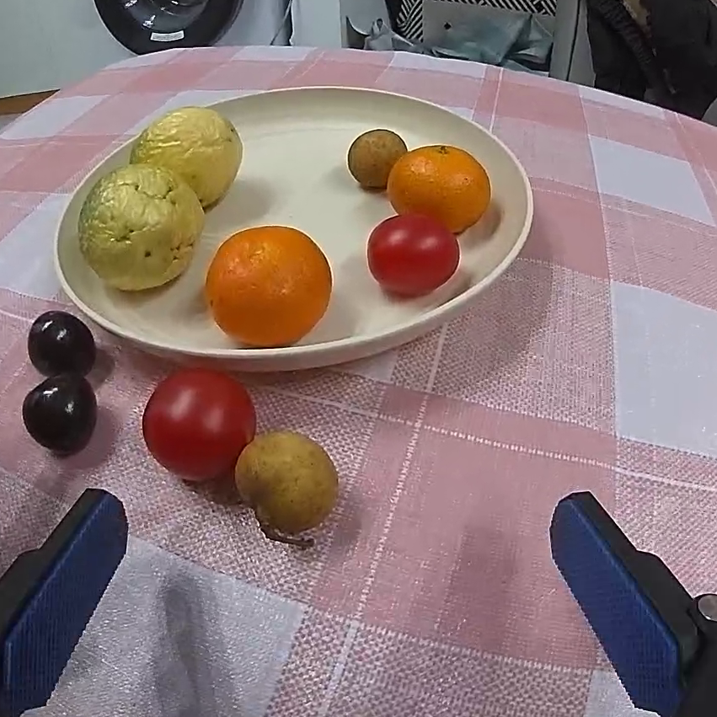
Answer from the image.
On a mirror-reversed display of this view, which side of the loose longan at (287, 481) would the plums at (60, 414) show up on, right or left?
right
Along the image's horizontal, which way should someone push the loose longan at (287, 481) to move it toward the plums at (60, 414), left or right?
left
